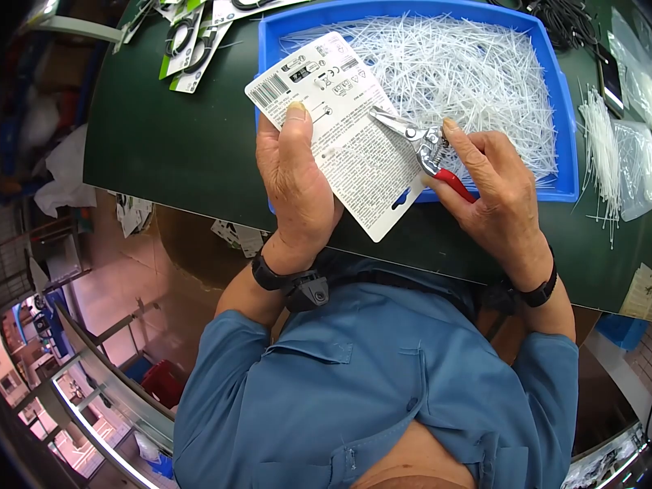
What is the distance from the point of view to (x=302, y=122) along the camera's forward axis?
0.539 ft

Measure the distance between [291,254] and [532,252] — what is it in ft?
0.79

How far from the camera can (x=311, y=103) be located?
17.4cm

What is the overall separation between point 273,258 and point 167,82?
1.358 feet

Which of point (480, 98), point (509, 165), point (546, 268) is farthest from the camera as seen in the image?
point (480, 98)

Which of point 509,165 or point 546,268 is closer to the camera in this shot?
point 509,165

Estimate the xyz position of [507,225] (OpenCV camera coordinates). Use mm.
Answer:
(155, -16, 173)

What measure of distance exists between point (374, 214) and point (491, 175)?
0.11 meters

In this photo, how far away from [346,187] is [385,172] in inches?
1.63

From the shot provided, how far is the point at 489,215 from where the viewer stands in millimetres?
182

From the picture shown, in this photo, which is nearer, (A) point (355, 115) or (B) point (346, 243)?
(A) point (355, 115)

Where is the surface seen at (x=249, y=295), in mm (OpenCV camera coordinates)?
(-95, 63, 296)

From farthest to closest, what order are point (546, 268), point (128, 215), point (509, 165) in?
1. point (128, 215)
2. point (546, 268)
3. point (509, 165)

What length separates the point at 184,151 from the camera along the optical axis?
35.4 cm

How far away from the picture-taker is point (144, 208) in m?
0.89

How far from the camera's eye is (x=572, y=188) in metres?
0.20

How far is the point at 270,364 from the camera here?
0.21 metres

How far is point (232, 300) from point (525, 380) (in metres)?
0.40

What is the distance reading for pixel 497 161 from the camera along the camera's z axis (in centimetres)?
17.3

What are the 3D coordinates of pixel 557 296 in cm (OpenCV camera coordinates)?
(28.3, 6.5, 20.2)

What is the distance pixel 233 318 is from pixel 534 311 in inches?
15.45

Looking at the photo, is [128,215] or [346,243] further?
[128,215]

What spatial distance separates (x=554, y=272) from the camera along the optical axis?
0.20 meters
